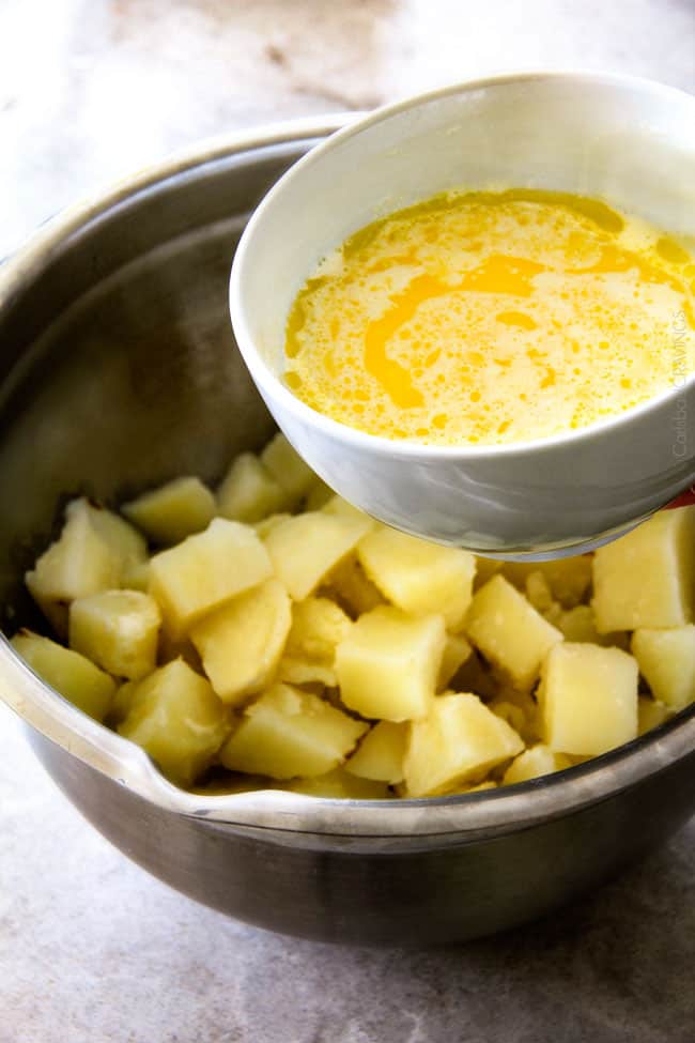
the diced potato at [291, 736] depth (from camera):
45.2 centimetres
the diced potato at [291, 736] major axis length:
3.5 centimetres
